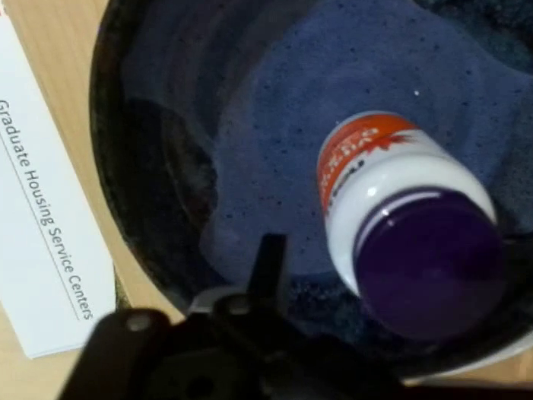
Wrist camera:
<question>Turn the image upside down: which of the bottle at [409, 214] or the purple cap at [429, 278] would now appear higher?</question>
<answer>The purple cap.</answer>
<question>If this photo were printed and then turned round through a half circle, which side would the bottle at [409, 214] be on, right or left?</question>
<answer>Left.</answer>
